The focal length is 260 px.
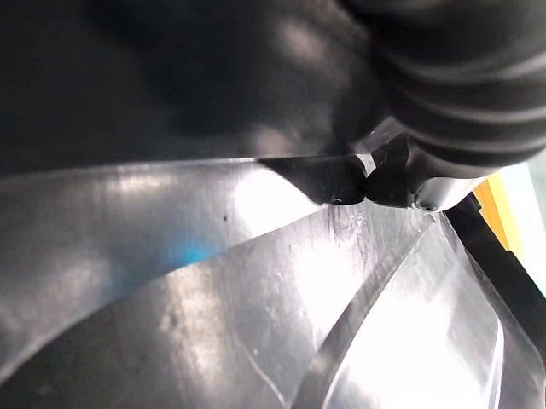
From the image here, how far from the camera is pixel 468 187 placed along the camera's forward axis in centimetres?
8.4

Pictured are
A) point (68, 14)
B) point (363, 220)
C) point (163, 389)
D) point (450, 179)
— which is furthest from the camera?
point (363, 220)

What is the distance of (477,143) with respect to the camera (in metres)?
0.064

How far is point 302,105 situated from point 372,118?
0.034m

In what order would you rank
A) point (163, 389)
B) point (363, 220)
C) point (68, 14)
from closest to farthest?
1. point (68, 14)
2. point (163, 389)
3. point (363, 220)

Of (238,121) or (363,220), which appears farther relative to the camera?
(363,220)

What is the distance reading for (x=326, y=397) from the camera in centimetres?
8.5

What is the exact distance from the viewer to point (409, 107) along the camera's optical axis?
64 millimetres

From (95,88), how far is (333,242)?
8.5cm

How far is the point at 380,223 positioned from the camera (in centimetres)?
12.9

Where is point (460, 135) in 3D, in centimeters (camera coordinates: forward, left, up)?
(6.4, -4.4, 1.9)

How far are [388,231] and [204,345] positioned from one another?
0.106 metres

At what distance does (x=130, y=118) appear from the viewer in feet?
0.153

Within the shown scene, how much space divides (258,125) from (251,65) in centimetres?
1.9

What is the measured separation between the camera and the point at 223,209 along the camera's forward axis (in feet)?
0.233

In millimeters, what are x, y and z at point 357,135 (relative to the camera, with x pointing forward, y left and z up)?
(91, -27, 28)

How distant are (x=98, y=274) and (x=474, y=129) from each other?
0.286 feet

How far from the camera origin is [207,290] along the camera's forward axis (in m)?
0.065

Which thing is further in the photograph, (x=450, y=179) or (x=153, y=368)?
(x=450, y=179)

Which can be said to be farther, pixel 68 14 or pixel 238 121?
pixel 238 121

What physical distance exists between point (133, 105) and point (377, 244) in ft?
0.370

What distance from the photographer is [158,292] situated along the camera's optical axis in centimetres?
5.7

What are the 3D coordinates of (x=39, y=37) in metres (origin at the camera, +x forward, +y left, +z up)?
(0.028, 0.027, 0.020)
